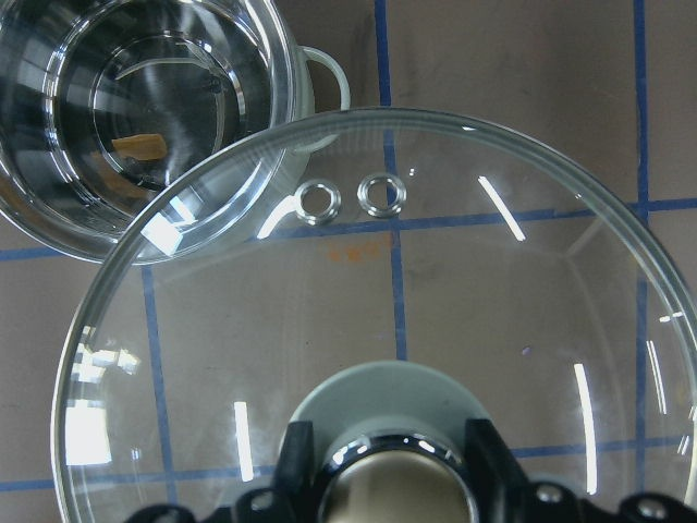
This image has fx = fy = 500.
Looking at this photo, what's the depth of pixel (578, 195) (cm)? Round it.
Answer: 19 cm
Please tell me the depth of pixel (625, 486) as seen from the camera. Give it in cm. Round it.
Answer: 42 cm
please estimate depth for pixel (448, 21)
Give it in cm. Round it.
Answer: 46 cm
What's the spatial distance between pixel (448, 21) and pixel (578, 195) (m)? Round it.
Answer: 0.33 m
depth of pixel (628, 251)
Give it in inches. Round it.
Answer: 7 in
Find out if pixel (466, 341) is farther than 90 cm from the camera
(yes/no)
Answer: no
